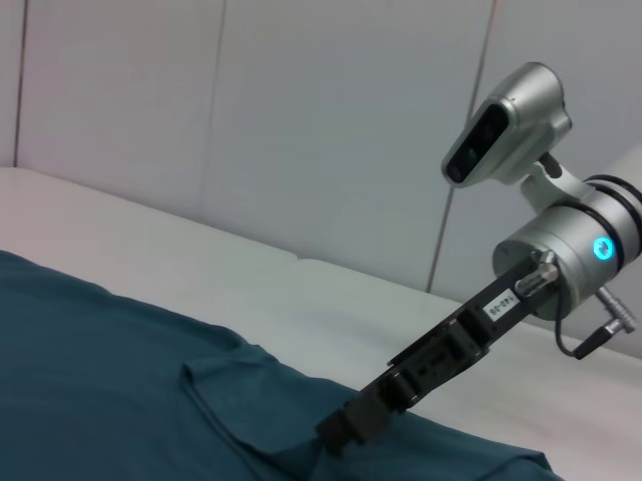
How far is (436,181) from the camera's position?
80.6 cm

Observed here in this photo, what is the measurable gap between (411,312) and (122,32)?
0.647m

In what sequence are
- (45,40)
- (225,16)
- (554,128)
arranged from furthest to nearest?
(45,40), (225,16), (554,128)

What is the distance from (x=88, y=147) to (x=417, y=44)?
57.9 centimetres

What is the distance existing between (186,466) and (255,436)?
5.2cm

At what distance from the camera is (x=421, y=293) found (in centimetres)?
81.2

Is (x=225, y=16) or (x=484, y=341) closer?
(x=484, y=341)

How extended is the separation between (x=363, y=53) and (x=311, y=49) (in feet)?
0.256

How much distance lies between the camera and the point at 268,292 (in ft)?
2.267

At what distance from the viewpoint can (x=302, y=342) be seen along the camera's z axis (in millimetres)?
565

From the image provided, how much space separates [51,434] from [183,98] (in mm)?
688

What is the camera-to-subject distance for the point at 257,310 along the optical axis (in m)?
0.626

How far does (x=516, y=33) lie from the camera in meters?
0.745

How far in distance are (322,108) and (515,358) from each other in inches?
16.91

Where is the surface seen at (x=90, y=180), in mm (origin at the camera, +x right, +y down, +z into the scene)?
(-381, -110, 1052)

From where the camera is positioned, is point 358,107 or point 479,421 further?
point 358,107

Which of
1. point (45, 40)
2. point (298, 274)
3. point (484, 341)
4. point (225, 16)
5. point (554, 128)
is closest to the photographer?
point (484, 341)

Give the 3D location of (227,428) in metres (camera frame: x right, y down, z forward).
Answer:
(-0.055, 0.116, 0.389)

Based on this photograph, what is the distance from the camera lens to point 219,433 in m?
0.385

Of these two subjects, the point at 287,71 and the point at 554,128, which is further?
the point at 287,71

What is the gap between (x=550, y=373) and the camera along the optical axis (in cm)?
61.2

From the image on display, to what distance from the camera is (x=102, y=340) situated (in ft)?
1.601

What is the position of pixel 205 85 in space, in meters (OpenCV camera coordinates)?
(-0.165, -0.243, 0.934)
